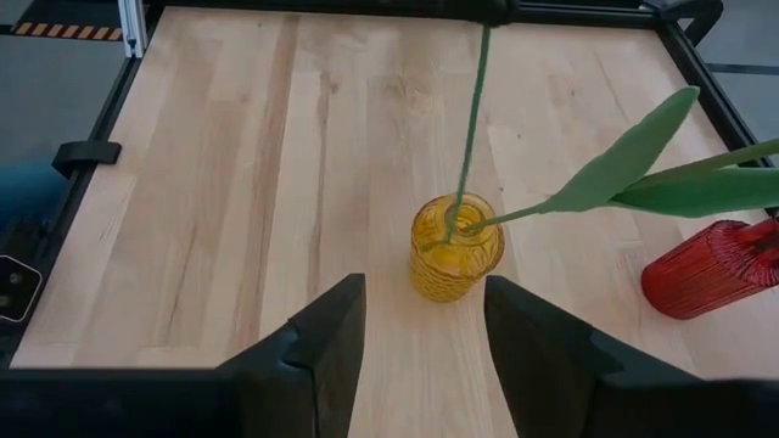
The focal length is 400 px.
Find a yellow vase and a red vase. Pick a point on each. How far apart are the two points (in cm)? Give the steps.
Yellow vase: at (450, 265), depth ~ 27.4 cm
Red vase: at (721, 267), depth ~ 29.9 cm
Gap in the image plane ~ 21.2 cm
Depth gap = 29.9 - 27.4 = 2.5 cm
Distance = sqrt(gap in the image plane**2 + depth gap**2) = sqrt(21.2**2 + 2.5**2) = 21.3 cm
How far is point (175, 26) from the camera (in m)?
0.52
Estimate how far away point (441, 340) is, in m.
0.34
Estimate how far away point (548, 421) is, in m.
0.07
